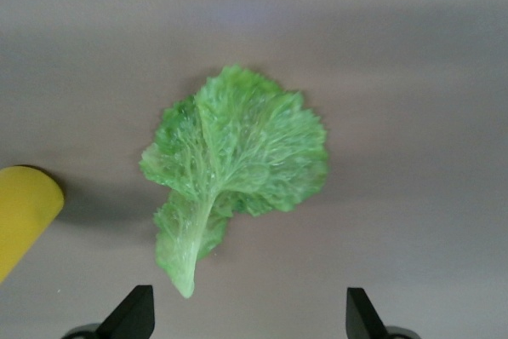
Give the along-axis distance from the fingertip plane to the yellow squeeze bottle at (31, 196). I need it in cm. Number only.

5.7

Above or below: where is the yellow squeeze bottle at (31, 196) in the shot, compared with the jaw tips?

above

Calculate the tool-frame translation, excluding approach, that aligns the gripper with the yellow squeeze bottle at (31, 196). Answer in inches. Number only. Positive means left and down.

[5.9, -1.5]

